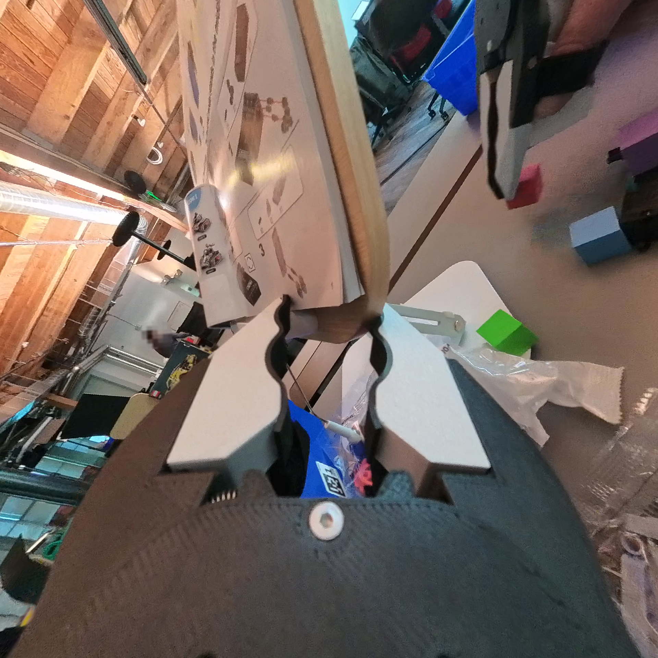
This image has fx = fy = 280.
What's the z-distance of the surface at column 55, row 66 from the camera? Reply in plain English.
The camera sees the surface at column 55, row 66 at a depth of 306.6cm.

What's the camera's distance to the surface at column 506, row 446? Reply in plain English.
From the viewpoint of this photo, the surface at column 506, row 446 is 6.6cm away.

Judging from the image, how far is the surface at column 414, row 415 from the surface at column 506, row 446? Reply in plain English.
The surface at column 414, row 415 and the surface at column 506, row 446 sit about 2.1cm from each other.

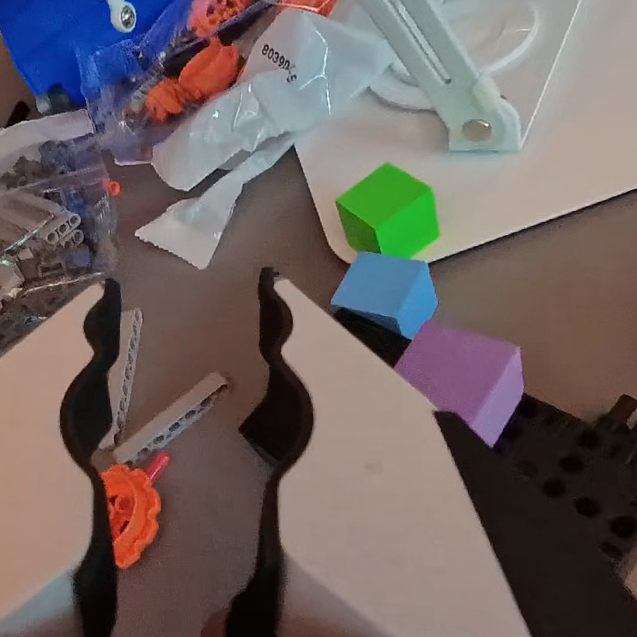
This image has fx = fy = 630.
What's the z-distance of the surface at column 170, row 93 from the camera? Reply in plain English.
The camera sees the surface at column 170, row 93 at a depth of 36.1cm.

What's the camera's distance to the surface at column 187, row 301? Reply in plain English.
From the viewpoint of this photo, the surface at column 187, row 301 is 28.4cm away.

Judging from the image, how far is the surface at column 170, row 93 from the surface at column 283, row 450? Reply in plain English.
The surface at column 170, row 93 and the surface at column 283, row 450 sit about 24.9cm from each other.

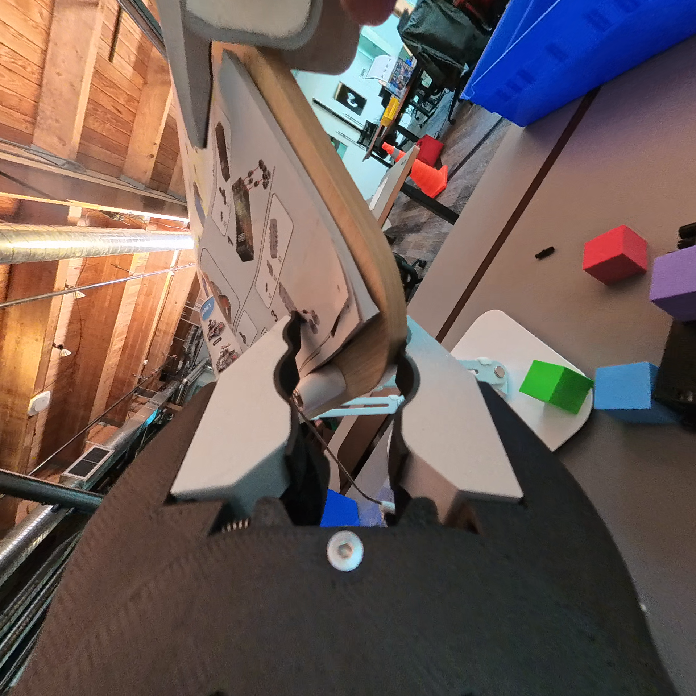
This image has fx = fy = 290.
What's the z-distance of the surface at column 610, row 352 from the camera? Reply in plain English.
The camera sees the surface at column 610, row 352 at a depth of 19.3cm.

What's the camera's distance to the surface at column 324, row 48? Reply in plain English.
From the viewpoint of this photo, the surface at column 324, row 48 is 13.7cm away.

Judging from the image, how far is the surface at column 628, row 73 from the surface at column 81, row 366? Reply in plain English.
The surface at column 628, row 73 and the surface at column 81, row 366 sit about 606.2cm from each other.

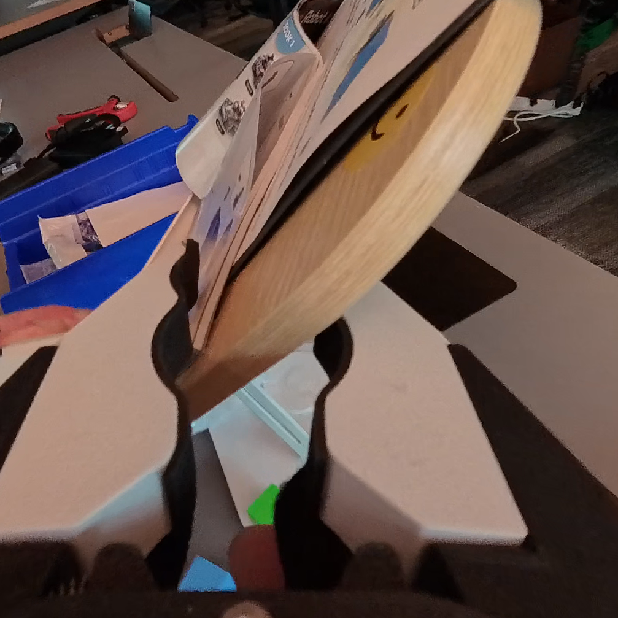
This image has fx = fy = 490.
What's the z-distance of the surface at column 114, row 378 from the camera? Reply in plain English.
The camera sees the surface at column 114, row 378 at a depth of 8.2cm.

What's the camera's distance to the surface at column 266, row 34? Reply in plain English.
From the viewpoint of this photo, the surface at column 266, row 34 is 344.7cm away.

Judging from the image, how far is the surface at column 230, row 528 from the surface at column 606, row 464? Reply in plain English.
The surface at column 230, row 528 and the surface at column 606, row 464 sit about 25.5cm from each other.

